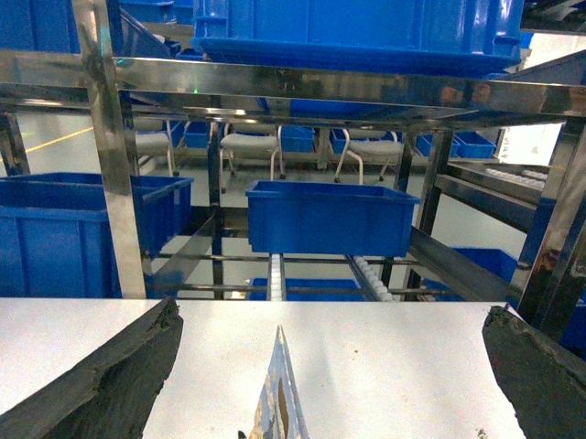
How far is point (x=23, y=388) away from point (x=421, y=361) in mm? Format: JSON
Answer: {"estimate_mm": 480}
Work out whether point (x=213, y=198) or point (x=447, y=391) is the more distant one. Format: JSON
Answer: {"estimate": "point (x=213, y=198)"}
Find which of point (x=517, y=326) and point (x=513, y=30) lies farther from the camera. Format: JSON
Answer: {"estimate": "point (x=513, y=30)"}
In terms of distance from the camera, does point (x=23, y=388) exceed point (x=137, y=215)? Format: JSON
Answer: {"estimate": false}
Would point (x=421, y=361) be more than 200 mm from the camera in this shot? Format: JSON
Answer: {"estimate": true}
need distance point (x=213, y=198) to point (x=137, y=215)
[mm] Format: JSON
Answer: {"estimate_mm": 734}
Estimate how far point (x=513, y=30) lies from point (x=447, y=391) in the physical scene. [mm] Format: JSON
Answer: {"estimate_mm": 448}
